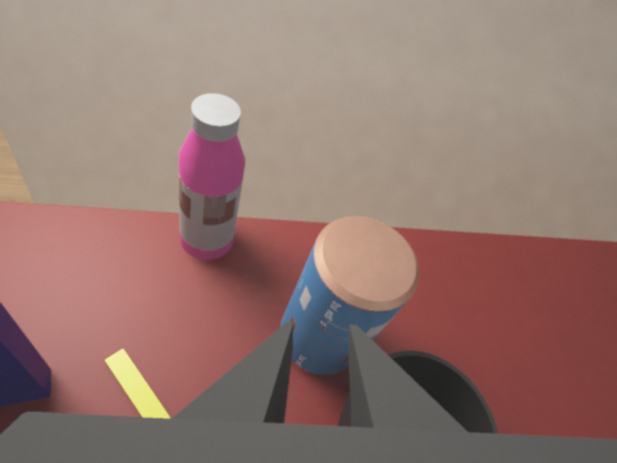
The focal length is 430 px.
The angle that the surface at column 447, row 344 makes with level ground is 0 degrees.
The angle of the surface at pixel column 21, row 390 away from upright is 0 degrees.
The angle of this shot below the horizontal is 52 degrees.
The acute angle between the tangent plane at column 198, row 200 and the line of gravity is 0 degrees.
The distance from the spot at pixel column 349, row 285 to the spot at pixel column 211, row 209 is 12.6 cm.
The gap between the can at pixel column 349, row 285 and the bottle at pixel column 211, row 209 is 7.4 cm.
